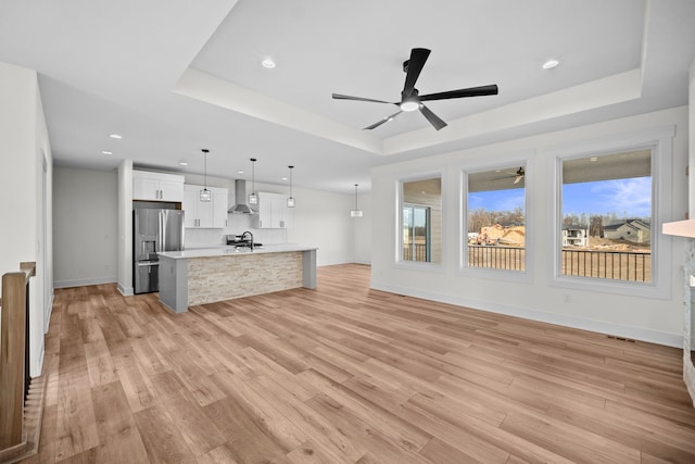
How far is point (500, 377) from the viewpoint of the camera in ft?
8.50

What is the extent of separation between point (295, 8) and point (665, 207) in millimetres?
4237

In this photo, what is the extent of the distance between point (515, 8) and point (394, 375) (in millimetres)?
2997

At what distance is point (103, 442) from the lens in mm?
1791

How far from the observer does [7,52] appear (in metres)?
2.28

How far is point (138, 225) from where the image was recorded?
19.5 ft

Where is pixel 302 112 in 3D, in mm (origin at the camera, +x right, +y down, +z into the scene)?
(-608, -1611, 4066)

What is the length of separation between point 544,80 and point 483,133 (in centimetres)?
97

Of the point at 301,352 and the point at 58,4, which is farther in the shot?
the point at 301,352

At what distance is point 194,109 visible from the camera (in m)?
3.37

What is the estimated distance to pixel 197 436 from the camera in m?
1.85

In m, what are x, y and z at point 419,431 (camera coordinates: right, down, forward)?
(0.45, 1.26, 1.90)

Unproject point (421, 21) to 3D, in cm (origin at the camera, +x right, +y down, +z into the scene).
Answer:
(57, -161, 230)

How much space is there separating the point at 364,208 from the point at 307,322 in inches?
299

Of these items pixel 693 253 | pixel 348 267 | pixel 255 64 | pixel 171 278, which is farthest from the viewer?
pixel 348 267

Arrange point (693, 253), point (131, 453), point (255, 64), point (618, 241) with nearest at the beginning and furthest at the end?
1. point (131, 453)
2. point (693, 253)
3. point (255, 64)
4. point (618, 241)

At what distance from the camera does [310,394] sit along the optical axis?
7.56 feet

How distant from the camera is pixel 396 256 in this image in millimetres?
6031

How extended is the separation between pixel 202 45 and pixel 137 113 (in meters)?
1.87

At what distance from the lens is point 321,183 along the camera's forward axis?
878cm

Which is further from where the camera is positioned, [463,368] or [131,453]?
[463,368]

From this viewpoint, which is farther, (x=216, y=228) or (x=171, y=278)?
(x=216, y=228)

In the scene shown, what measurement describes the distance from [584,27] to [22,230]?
15.7 feet
